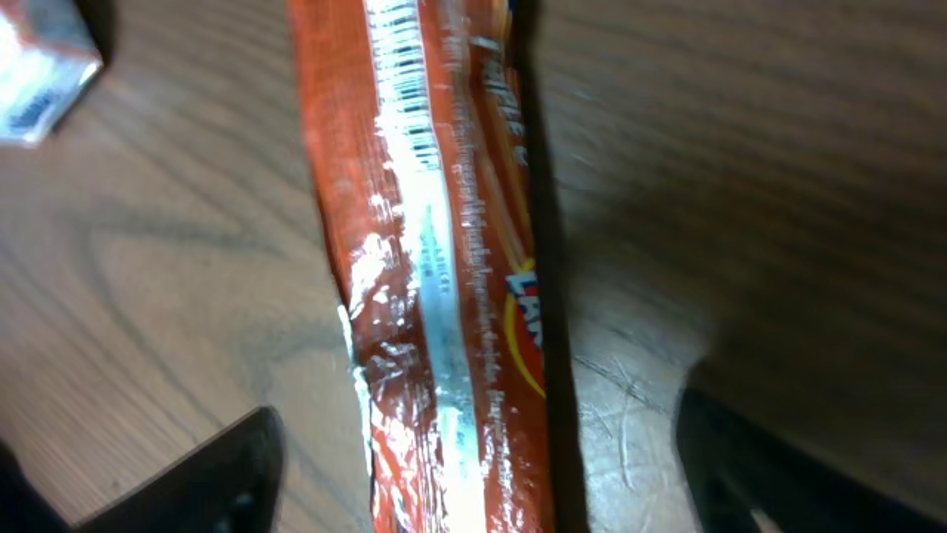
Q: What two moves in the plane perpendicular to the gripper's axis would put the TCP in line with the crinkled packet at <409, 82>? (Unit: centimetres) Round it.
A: left 1, then up 7
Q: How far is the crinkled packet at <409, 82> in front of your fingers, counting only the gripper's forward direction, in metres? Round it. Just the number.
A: 0.02
